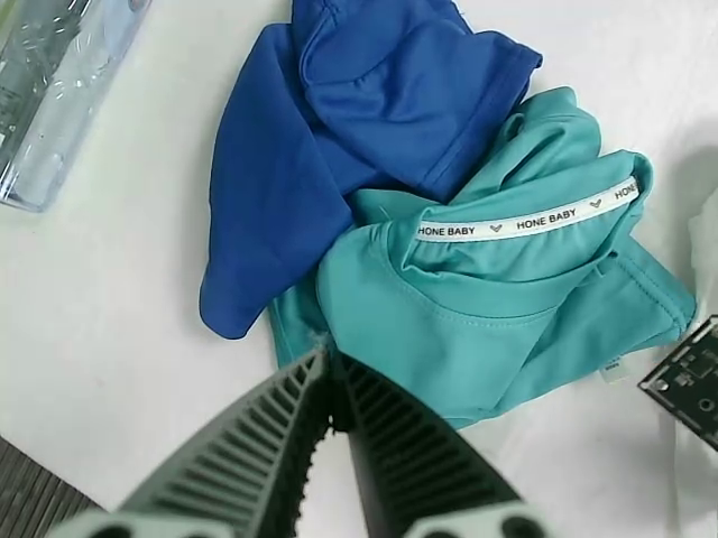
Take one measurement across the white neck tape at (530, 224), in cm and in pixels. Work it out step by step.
Physical size ≈ 10.8 cm
Edges: (420, 240), (639, 194)
Size in the image = √((639 - 420)² + (240 - 194)²) = 224 px
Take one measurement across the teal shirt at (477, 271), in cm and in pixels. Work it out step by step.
Physical size ≈ 22.0 cm
Edges: (278, 355), (643, 202)
Size in the image = √((643 - 278)² + (355 - 202)²) = 396 px
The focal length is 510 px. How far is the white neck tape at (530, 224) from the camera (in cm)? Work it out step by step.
Depth = focal length · physical size / size in the image = 510 · 10.8 / 224 = 24.6 cm
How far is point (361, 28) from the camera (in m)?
0.283
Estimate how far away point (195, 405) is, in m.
0.330
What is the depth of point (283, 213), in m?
0.277
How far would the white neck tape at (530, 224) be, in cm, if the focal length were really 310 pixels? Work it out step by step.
Depth = focal length · physical size / size in the image = 310 · 10.8 / 224 = 14.9 cm
